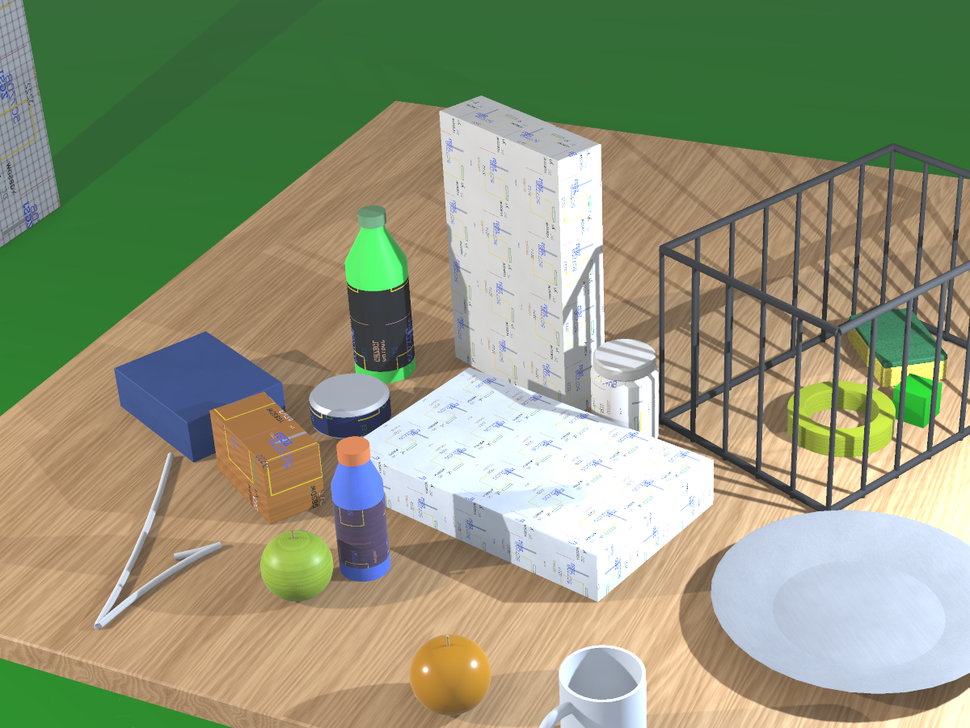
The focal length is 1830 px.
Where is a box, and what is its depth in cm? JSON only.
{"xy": [524, 247], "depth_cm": 187.3}
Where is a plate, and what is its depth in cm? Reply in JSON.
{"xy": [849, 601], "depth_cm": 163.7}
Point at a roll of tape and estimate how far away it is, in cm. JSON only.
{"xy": [845, 438], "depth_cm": 183.0}
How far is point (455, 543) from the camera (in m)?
1.75
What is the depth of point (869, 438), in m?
1.83
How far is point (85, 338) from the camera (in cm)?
376.5
